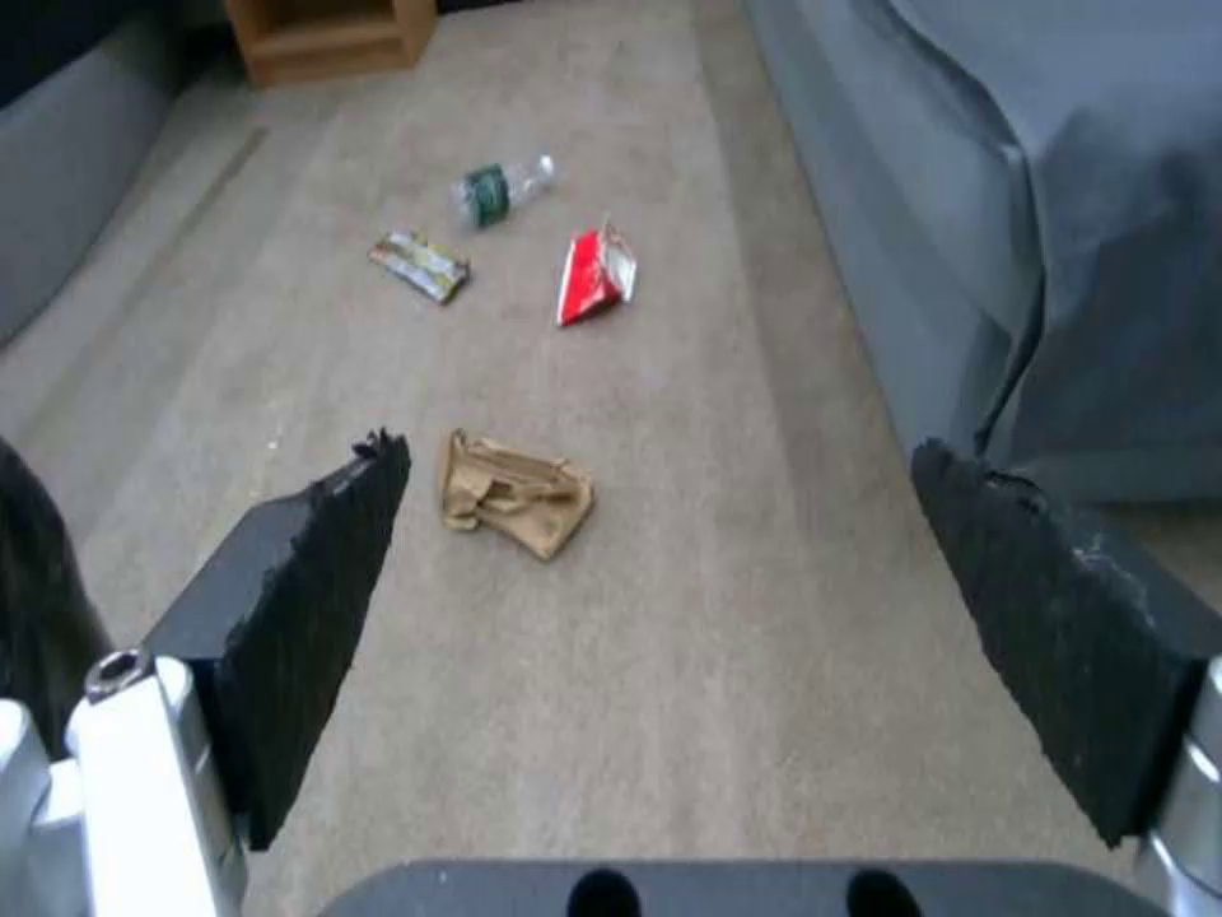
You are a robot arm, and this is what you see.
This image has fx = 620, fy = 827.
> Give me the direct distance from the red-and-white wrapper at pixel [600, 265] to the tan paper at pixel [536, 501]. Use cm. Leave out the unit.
33.1
